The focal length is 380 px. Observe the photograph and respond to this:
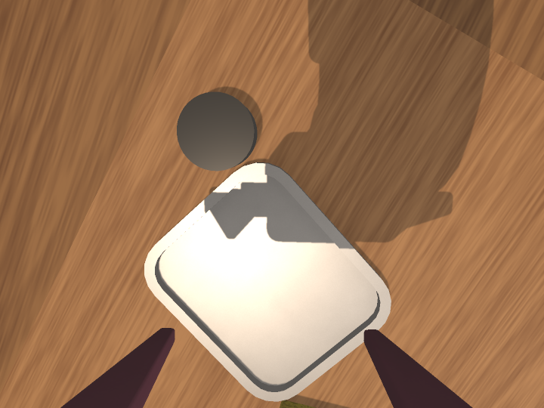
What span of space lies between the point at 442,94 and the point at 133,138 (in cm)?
20.0

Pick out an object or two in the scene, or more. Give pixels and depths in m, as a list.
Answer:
- tray (267, 282): 0.258 m
- cylinder (216, 131): 0.222 m

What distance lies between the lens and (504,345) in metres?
0.262

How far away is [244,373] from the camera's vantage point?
26.1 cm

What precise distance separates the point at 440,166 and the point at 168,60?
187 mm

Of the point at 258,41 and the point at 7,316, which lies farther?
the point at 7,316

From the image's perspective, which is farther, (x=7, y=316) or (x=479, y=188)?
(x=7, y=316)

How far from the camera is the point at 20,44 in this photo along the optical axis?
24.3 cm

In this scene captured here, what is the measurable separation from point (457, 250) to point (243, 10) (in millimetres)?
207

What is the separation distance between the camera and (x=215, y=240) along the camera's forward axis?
0.836 ft

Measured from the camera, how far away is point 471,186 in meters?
0.246

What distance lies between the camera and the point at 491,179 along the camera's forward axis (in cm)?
24.5

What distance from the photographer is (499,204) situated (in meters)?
0.247

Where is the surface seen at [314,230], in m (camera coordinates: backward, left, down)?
(-0.251, -0.028, 0.017)

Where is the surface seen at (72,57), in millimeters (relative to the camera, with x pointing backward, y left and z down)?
(-243, 127, -94)

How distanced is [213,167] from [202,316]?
10.8 centimetres

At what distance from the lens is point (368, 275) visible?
0.247 m
